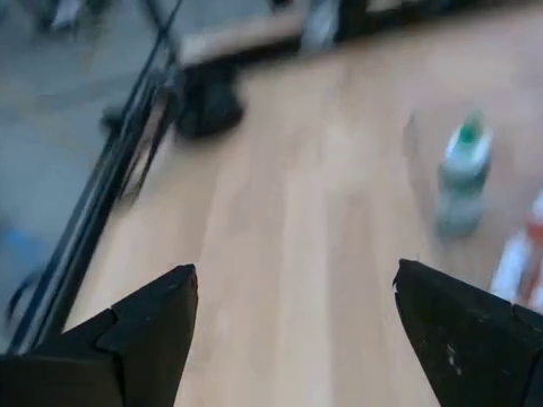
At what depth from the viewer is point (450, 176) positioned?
28.6 cm

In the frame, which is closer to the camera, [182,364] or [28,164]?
[182,364]

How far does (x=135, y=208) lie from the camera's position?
0.504 m

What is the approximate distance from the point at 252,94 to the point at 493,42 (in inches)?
13.57

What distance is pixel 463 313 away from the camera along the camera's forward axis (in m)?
0.075

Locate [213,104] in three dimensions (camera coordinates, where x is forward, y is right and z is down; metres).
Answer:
(0.551, -0.088, -0.149)

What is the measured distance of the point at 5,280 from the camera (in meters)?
1.749

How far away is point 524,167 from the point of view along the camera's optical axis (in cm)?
36.7

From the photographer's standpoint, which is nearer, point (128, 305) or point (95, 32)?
point (128, 305)

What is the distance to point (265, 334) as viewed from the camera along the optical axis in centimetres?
34.0

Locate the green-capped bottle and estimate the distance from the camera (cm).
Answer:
(460, 170), 27.6 cm

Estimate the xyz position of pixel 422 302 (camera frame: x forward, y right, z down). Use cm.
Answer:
(9.1, 3.7, 2.4)

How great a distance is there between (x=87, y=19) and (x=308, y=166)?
4346mm

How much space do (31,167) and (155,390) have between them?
2820 mm

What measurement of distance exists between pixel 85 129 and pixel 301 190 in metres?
2.493

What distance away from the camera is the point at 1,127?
9.662ft

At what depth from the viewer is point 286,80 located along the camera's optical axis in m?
0.588

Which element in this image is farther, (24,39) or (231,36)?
(24,39)
